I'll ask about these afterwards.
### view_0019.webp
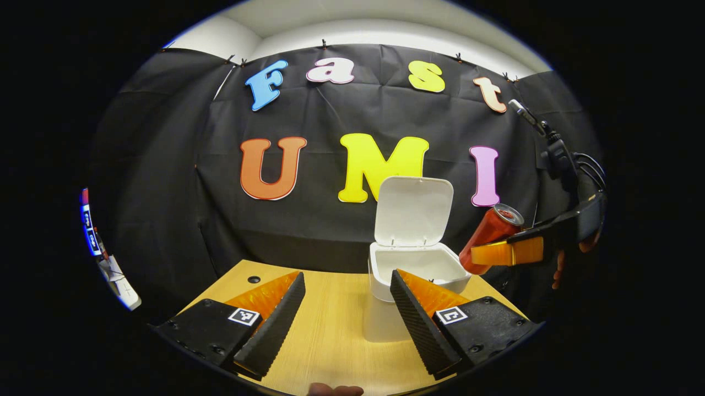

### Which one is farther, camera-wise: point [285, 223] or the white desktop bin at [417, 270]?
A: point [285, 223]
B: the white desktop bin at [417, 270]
A

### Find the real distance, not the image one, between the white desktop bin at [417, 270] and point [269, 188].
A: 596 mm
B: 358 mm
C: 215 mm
A

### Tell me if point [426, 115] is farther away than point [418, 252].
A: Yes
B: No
A

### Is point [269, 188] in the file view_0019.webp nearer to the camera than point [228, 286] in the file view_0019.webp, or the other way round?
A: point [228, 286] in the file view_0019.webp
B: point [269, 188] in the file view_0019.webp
A

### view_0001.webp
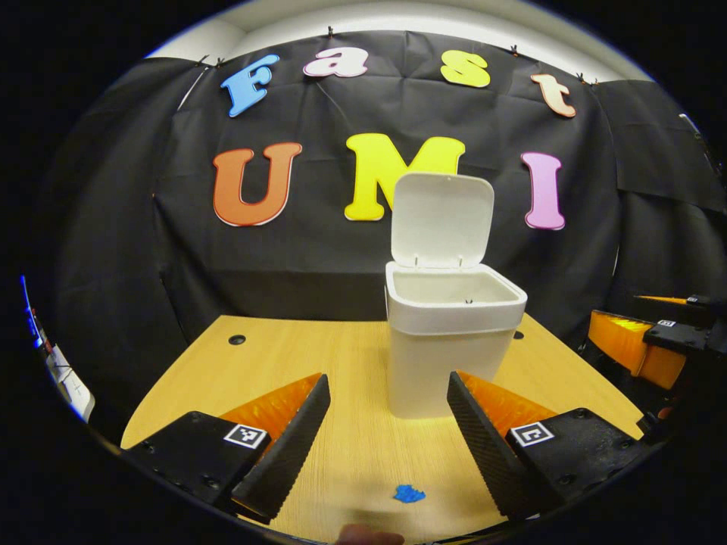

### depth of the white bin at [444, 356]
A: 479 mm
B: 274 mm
B

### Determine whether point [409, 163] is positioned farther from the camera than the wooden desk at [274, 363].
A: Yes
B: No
A

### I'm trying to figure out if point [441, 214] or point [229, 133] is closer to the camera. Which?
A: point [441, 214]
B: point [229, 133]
A

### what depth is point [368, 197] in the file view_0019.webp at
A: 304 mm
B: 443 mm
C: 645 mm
C

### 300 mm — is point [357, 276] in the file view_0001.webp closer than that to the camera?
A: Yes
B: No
B

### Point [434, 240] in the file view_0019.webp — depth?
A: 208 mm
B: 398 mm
B

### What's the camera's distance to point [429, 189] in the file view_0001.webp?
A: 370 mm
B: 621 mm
A

